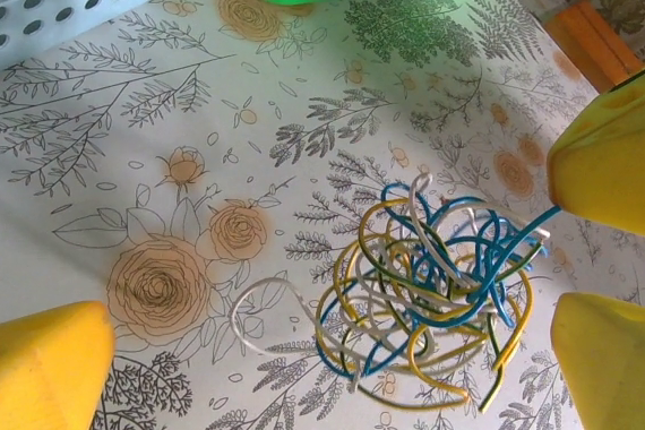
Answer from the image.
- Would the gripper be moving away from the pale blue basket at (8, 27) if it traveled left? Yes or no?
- No.
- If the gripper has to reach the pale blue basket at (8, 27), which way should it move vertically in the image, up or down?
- Up.
